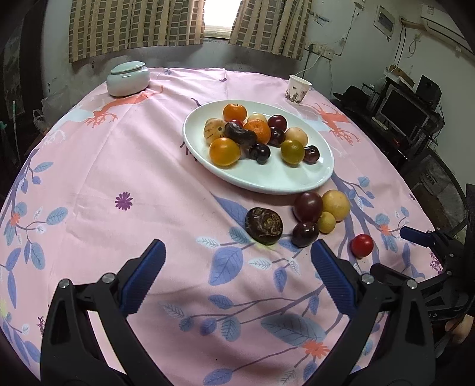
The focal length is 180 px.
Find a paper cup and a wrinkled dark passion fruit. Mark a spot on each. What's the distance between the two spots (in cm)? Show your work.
Paper cup: pixel (299, 89), depth ≈ 45.2 cm
Wrinkled dark passion fruit: pixel (263, 225), depth ≈ 18.6 cm
Gap in the image plane ≈ 36.1 cm
Depth gap = 45.2 - 18.6 = 26.6 cm
Distance = √(gap in the image plane² + depth gap²) = √(36.1² + 26.6²) = 44.8 cm
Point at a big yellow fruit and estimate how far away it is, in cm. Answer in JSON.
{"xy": [336, 206], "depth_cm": 21.5}
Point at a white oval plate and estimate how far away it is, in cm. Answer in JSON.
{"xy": [275, 181], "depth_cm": 25.3}
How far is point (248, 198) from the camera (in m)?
0.228
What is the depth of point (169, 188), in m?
0.218
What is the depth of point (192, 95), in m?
0.425
